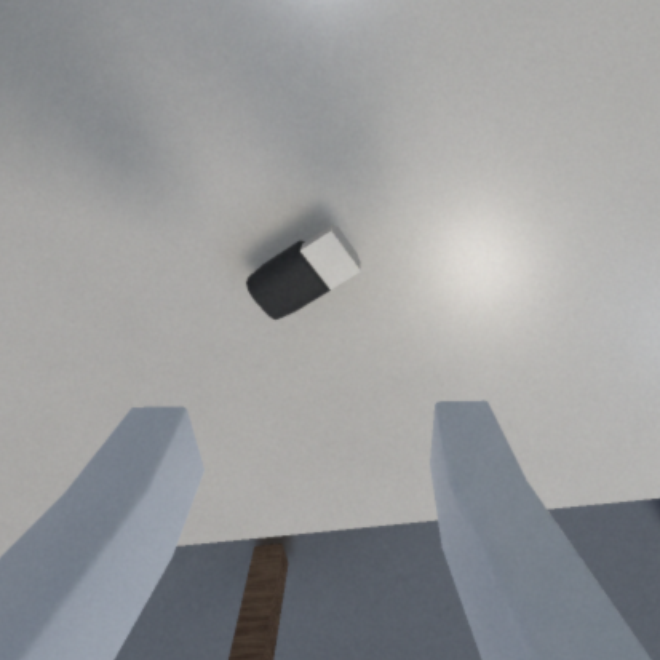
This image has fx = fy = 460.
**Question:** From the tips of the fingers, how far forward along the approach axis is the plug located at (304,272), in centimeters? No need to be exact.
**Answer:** 6 cm.

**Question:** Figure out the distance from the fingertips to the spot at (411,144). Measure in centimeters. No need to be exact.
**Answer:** 9 cm.

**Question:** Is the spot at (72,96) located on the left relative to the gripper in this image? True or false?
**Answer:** True.

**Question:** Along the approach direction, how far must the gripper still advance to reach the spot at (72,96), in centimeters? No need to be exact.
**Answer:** 7 cm.

